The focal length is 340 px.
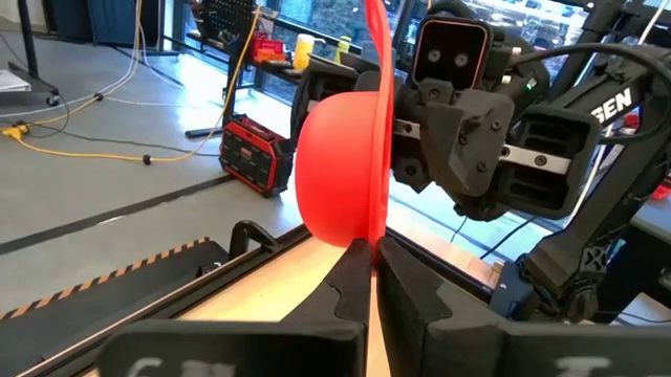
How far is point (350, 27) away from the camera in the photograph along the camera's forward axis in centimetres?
343.6

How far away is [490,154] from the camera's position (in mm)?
192

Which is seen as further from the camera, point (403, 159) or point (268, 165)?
point (268, 165)

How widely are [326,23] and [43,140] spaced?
2656 mm

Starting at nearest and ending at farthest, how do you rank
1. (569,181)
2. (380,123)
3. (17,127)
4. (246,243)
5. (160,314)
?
1. (380,123)
2. (569,181)
3. (160,314)
4. (246,243)
5. (17,127)

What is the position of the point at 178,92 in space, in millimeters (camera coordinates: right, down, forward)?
(-1645, -1023, 3476)

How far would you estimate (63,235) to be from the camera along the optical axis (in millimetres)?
1524

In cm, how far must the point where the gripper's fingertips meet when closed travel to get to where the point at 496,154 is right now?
12.1

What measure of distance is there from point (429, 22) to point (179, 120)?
10.114ft

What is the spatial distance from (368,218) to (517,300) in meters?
0.525

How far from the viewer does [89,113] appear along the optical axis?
2.568 meters

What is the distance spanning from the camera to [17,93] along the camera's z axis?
2342 mm

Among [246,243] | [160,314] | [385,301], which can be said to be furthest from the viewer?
[246,243]

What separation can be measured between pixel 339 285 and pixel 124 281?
1.627 m

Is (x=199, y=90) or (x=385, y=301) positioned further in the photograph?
(x=199, y=90)

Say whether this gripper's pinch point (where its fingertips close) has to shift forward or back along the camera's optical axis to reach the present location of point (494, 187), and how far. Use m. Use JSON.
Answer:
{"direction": "forward", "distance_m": 0.105}

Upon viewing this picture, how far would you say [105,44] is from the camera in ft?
13.062

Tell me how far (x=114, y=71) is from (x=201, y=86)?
0.838 m

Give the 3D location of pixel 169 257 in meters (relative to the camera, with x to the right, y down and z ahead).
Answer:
(-0.792, 0.306, 1.581)

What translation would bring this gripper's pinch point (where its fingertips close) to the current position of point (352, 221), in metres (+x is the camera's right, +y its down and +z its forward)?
(-0.005, -0.009, 0.007)

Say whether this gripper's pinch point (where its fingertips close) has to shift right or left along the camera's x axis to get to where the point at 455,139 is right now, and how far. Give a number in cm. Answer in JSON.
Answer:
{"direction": "right", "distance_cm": 4.7}

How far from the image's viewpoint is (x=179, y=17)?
13.287 feet

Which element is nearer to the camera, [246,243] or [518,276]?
[246,243]

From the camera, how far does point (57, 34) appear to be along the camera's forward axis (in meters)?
3.573

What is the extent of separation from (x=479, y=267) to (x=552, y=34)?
9.852 ft

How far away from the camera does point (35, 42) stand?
350.6 cm

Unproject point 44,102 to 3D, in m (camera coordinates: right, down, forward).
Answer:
(-2.178, -0.666, 2.487)
